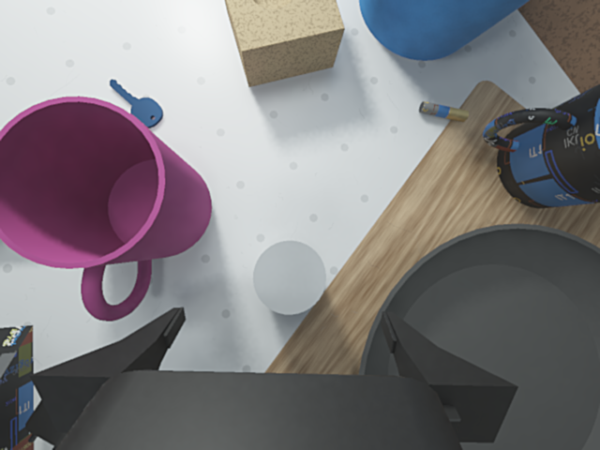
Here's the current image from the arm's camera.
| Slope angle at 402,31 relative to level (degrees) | 79° |
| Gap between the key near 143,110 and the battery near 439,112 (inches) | 9.3 inches |
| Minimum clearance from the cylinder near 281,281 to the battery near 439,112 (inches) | 6.6 inches |
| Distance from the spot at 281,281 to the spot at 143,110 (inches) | 7.7 inches |
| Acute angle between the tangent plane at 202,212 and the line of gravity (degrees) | 0° |
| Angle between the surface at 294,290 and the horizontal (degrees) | 0° |
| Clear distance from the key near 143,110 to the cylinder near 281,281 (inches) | 5.8 inches |
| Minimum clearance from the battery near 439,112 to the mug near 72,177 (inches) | 8.2 inches |
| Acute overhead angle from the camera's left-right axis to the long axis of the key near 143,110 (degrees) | 42° |
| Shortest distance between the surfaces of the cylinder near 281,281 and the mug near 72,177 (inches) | 2.1 inches |
